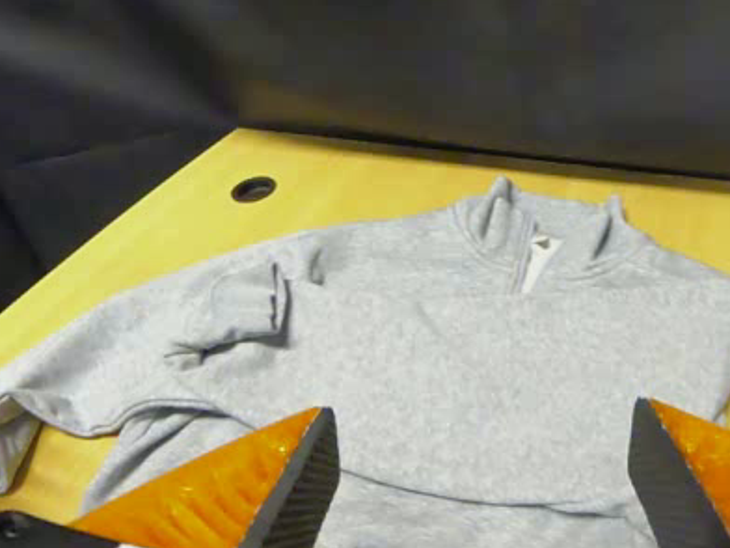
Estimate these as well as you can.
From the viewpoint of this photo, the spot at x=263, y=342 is 481 mm away.
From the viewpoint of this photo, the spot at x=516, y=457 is 349 mm away.
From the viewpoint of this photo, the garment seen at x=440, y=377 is 422 mm away.
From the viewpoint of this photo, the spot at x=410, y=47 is 571 mm away.
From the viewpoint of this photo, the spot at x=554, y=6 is 470 mm away.
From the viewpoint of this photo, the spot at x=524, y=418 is 371 mm away.
